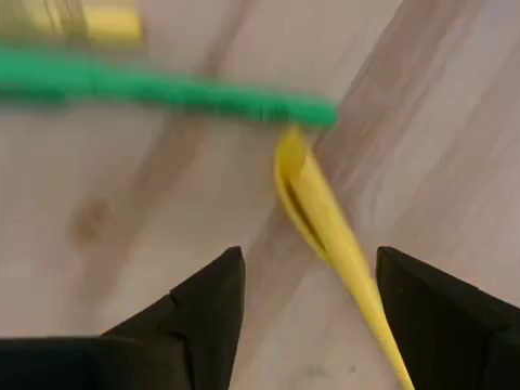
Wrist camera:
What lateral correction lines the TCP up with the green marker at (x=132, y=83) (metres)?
0.053 metres left
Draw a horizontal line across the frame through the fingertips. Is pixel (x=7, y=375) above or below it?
below
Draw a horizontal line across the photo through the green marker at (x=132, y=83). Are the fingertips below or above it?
below
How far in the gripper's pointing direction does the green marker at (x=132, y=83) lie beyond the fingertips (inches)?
0.5 inches
